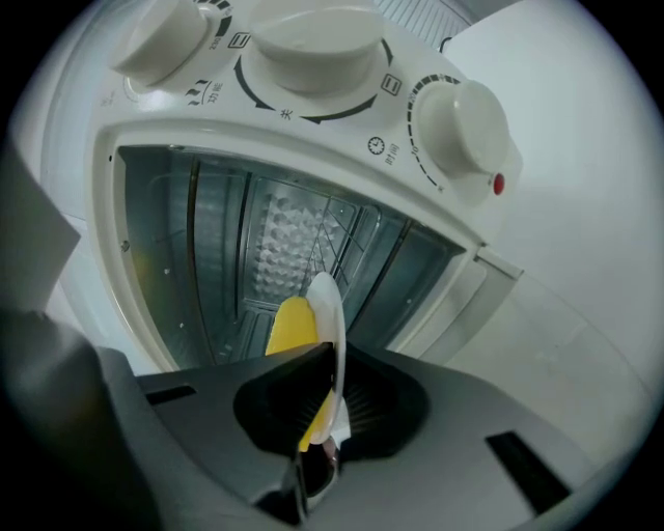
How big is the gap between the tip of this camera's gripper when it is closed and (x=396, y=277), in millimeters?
90

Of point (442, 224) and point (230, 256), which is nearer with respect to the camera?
point (442, 224)

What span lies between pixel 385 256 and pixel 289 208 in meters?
0.20

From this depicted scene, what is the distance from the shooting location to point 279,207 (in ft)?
0.85

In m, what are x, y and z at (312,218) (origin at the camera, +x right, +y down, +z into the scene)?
(-0.042, -0.085, 0.282)

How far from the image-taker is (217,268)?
0.24 metres

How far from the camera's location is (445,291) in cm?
10.2

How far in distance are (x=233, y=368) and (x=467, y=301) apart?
0.478 ft

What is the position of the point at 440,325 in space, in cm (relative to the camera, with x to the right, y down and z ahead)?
(8.5, 4.9, 10.8)

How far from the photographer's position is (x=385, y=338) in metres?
0.16

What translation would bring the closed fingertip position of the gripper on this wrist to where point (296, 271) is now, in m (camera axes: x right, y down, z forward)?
(-0.077, -0.037, 0.224)

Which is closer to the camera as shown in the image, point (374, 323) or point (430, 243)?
point (430, 243)

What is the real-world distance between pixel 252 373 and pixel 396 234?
0.484 ft

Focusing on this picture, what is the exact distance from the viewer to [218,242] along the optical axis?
0.22 metres

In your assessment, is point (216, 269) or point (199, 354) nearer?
point (199, 354)

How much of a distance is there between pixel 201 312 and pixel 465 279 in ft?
0.80

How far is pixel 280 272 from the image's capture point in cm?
32.2

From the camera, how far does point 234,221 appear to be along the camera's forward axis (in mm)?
212

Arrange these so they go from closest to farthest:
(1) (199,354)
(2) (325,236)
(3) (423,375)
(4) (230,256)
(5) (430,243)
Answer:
(3) (423,375), (5) (430,243), (1) (199,354), (4) (230,256), (2) (325,236)

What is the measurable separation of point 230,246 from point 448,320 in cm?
29.7

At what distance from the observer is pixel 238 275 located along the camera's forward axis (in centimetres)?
26.8

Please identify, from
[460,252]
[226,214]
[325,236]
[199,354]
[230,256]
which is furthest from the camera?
[325,236]

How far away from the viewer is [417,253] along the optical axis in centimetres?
13.0

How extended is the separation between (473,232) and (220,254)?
0.31 meters

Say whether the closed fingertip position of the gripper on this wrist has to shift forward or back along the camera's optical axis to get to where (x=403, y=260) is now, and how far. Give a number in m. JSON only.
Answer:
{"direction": "forward", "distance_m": 0.035}

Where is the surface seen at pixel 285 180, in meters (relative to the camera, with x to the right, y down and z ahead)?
(-0.083, -0.139, 0.238)

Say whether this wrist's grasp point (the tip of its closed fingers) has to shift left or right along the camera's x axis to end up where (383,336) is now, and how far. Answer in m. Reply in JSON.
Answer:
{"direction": "right", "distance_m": 0.060}
